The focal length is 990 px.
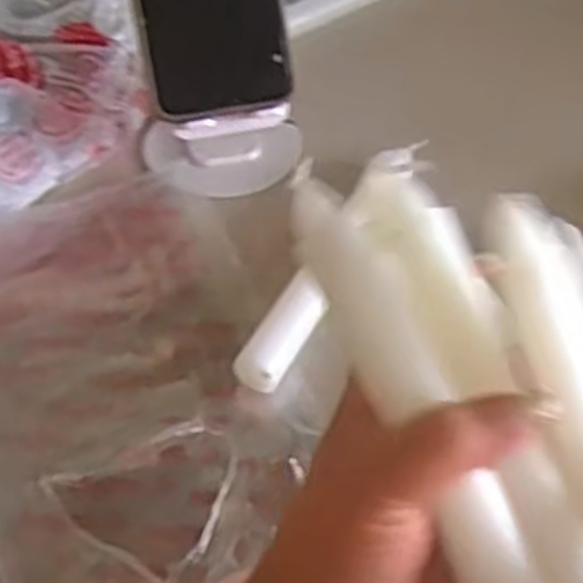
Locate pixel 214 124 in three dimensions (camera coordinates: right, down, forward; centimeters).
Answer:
(-4.3, -9.2, 54.2)

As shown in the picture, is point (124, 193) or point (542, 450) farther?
point (124, 193)

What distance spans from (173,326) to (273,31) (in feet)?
0.57

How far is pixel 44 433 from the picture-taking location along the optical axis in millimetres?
472

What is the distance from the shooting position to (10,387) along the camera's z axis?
1.609 feet

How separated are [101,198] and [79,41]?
97 mm

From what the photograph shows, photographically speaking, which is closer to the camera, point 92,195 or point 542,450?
point 542,450

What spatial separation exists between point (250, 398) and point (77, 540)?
0.348ft

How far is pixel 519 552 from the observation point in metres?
0.30

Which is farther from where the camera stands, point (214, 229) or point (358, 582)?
point (214, 229)

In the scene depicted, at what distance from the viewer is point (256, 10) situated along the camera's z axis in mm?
547

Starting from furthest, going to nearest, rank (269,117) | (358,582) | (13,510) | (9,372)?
(269,117), (9,372), (13,510), (358,582)

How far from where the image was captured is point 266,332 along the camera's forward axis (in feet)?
1.60

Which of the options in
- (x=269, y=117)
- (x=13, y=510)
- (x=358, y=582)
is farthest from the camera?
(x=269, y=117)

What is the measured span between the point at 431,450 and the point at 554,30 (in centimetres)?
51.7

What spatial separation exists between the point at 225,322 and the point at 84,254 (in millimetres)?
92

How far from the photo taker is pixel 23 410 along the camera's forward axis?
48.0cm

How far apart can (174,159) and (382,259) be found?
328mm

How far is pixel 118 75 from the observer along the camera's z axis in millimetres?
598

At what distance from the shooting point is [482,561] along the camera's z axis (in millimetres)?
300

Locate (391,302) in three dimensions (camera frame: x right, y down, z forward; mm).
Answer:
(31, 3, 305)

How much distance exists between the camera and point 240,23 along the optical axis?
21.57 inches

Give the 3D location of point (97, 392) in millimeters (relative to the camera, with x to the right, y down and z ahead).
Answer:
(-94, 49, 491)
